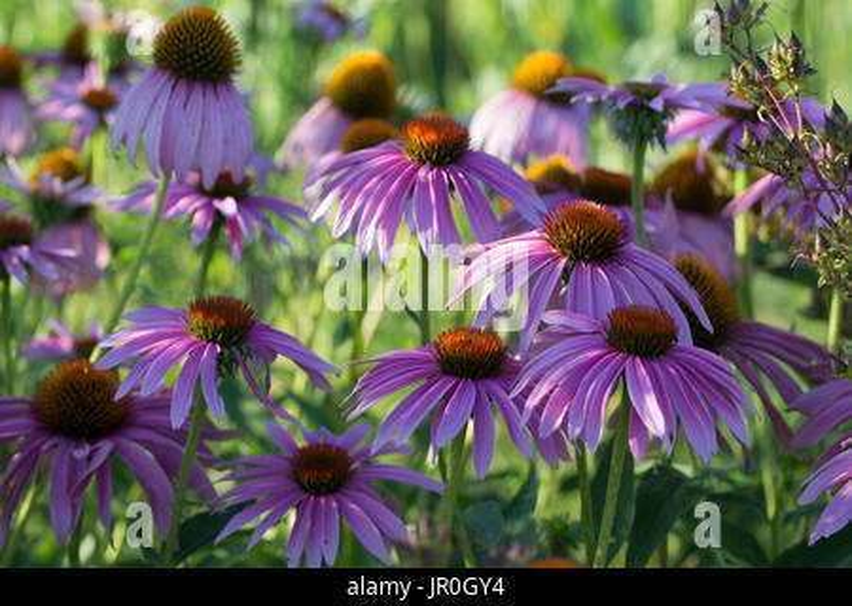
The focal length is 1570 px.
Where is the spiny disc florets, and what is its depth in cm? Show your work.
Position in the image: (80, 402)
Edge pixels: (36, 394), (129, 409)
Apparent span = √((129 − 36)² + (409 − 394)²) = 94 px
Physical span ≈ 3.3 cm
Distance = focal length × physical span / apparent span = 1570 × 3.3 / 94 = 55.1 cm
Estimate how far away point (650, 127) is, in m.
0.601
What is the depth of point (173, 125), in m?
0.607
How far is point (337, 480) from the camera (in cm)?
53.6
